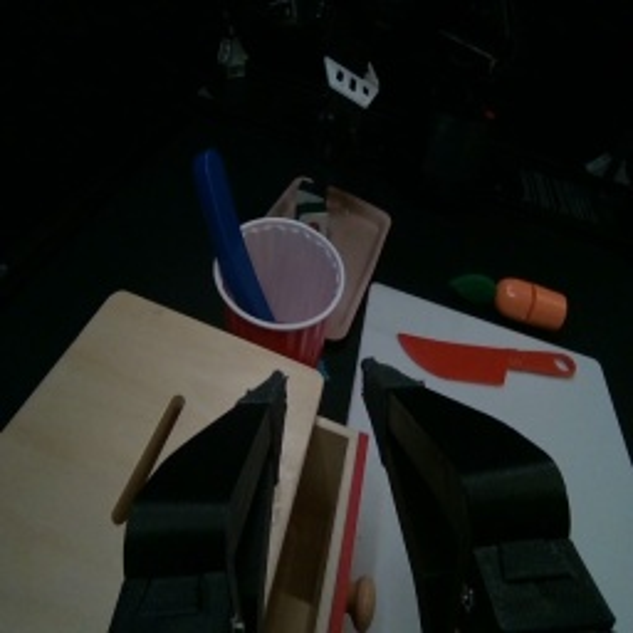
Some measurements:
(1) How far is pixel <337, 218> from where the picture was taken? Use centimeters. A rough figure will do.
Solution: 52 cm.
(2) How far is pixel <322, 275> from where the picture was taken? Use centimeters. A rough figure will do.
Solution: 32 cm.
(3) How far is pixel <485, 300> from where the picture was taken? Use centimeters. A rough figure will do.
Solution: 45 cm.
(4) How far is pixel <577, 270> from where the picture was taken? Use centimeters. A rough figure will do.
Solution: 53 cm.
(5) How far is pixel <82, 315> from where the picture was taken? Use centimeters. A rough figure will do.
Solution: 37 cm.
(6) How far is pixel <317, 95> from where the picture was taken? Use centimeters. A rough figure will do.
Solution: 74 cm.
